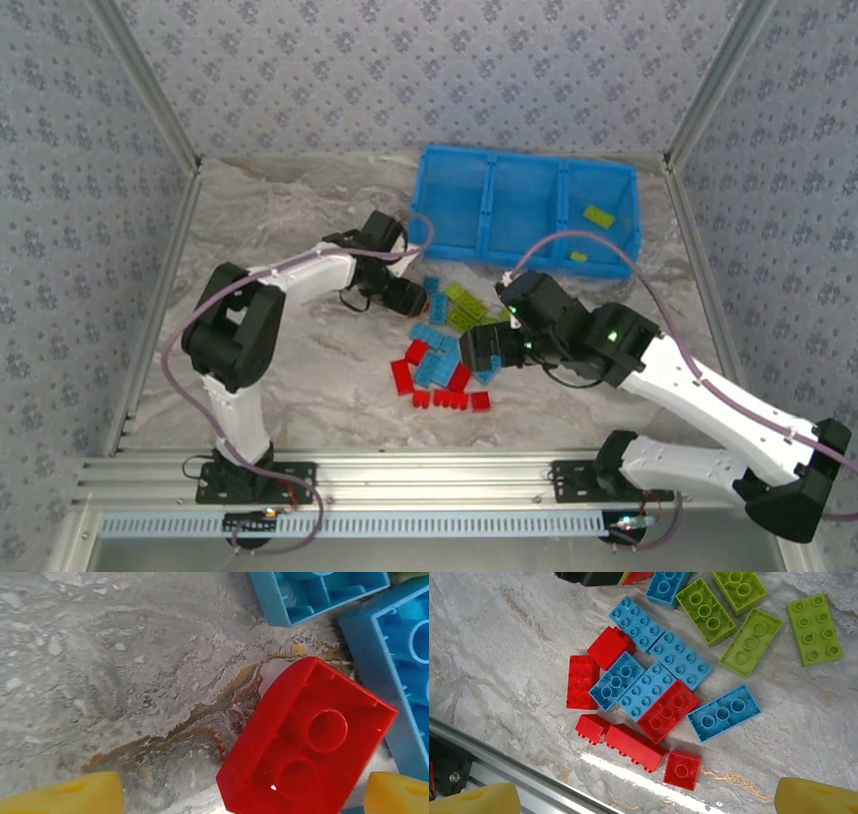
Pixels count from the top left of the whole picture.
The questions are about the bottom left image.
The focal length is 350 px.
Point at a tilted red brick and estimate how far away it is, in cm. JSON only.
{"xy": [305, 749], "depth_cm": 10.0}
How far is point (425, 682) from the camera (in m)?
0.103
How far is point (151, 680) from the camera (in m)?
0.108
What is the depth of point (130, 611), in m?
0.104
